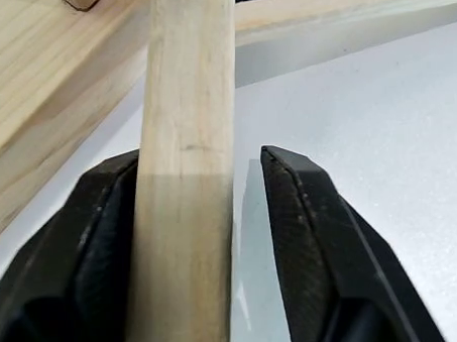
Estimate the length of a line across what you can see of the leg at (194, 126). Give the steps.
Real span: about 2.4 cm
Opposite edges: (142, 125), (233, 127)
Span in pixels = sqrt((233 - 142)^2 + (127 - 125)^2) = 91 px
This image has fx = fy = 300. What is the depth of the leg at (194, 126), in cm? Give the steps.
Distance = focal length * real span / span in pixels = 300 * 2.4 / 91 = 7.9 cm
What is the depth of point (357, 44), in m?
0.129
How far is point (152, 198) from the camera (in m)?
0.071
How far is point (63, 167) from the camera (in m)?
0.134
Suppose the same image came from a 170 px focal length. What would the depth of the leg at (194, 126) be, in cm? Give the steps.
Distance = focal length * real span / span in pixels = 170 * 2.4 / 91 = 4.5 cm
